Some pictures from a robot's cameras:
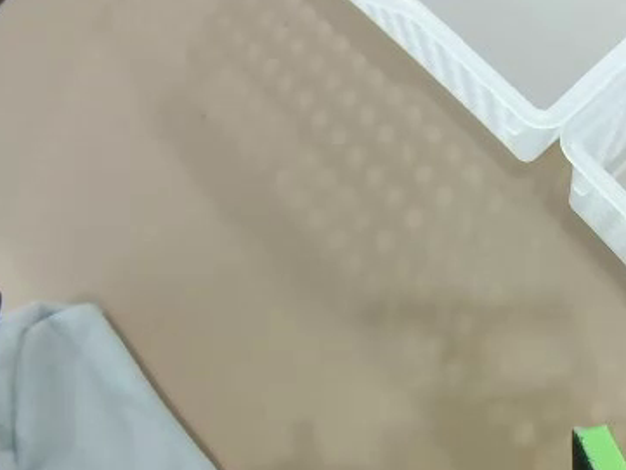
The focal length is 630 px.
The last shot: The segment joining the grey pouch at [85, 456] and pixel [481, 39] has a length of 9.4 in.
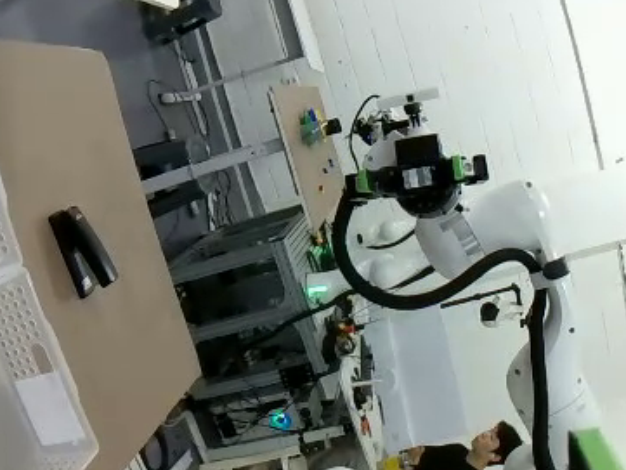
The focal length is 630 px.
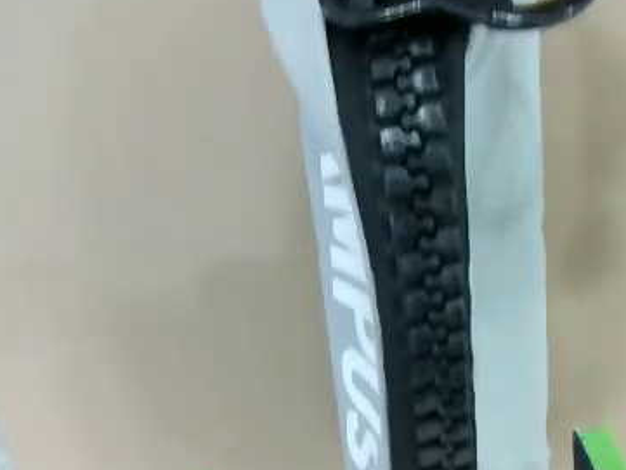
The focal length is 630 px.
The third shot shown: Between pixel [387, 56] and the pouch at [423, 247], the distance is 1.5 in.
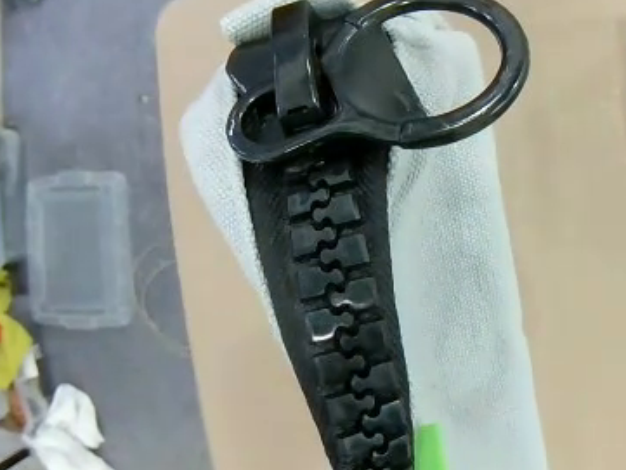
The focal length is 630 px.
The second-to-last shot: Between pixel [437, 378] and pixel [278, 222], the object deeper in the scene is pixel [278, 222].
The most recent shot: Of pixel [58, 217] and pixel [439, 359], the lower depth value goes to pixel [439, 359].
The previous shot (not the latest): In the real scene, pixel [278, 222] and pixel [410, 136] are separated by 4.4 in, point to point.
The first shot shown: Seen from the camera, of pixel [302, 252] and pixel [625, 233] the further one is pixel [302, 252].
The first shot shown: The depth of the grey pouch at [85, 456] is 9.3 in.
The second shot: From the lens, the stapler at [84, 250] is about 30.9 in away.
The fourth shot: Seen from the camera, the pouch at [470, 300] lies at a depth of 6.8 in.
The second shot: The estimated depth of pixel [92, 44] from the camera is 108.5 in.
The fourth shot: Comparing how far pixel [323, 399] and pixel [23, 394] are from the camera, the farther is pixel [23, 394].
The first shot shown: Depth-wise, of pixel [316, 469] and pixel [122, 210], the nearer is pixel [316, 469].
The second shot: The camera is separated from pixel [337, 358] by 104.8 in.
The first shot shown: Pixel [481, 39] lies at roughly 10.0 in from the camera.
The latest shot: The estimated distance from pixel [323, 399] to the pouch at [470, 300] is 3.1 in.
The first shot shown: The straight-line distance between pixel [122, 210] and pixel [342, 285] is 4.3 in.
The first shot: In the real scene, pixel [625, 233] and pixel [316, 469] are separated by 5.8 in, point to point.
